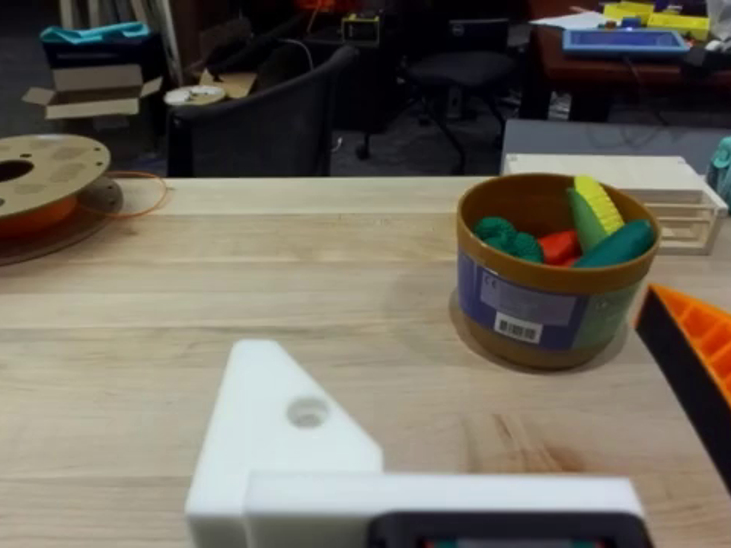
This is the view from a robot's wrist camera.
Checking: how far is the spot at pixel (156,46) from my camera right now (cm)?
286.8
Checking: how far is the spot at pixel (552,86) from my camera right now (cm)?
145.0
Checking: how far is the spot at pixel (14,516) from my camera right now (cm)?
32.2
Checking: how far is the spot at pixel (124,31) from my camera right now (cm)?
283.6
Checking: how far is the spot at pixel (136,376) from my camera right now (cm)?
40.7
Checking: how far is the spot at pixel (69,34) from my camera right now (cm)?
278.4
